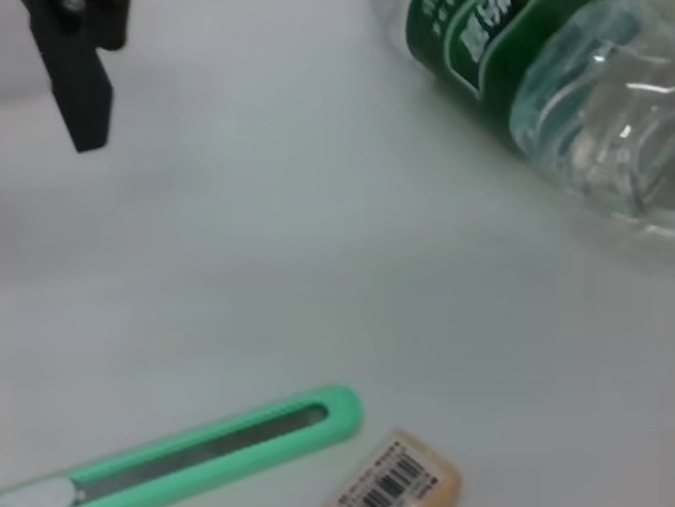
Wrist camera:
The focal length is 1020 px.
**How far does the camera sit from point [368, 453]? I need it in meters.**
about 0.281 m

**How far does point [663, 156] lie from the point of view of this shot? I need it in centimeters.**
about 30.8 cm

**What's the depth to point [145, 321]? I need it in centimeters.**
about 30.7 cm

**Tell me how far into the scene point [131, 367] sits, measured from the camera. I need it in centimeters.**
about 29.6 cm

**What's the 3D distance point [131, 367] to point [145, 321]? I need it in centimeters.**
about 1.7 cm

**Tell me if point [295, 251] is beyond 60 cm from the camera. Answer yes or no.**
no

